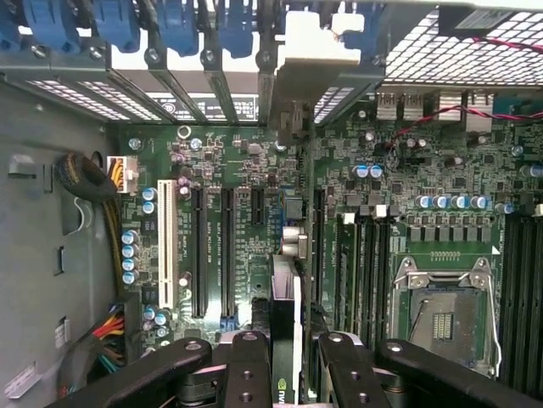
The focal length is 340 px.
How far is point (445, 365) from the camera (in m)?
0.09
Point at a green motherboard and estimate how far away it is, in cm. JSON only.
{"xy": [247, 170], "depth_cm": 23.3}
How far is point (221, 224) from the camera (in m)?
0.23
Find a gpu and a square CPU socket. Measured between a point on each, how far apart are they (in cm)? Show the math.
Gpu: pixel (284, 293), depth ~ 12.8 cm
Square CPU socket: pixel (445, 315), depth ~ 24.3 cm
Offset in the image plane ~ 13.1 cm
Depth offset = 24.3 - 12.8 = 11.5 cm
Distance = sqrt(offset in the image plane**2 + depth offset**2) = sqrt(13.1**2 + 11.5**2) = 17.4 cm
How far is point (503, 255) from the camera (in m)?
0.24
